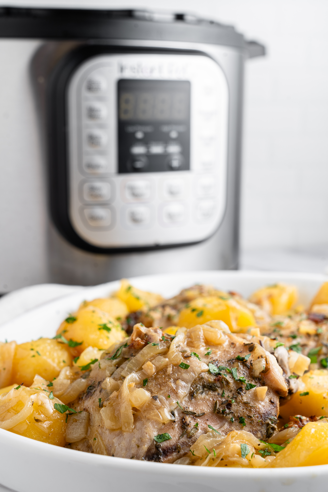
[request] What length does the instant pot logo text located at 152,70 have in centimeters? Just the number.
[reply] 5.1
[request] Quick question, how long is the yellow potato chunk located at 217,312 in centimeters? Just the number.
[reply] 4.8
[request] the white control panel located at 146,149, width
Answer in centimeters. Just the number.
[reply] 11.9
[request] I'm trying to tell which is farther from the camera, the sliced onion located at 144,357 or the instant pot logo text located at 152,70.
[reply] instant pot logo text
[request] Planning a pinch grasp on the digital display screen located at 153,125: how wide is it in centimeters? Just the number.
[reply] 5.4
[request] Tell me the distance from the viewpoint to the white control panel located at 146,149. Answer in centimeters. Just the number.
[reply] 56.2
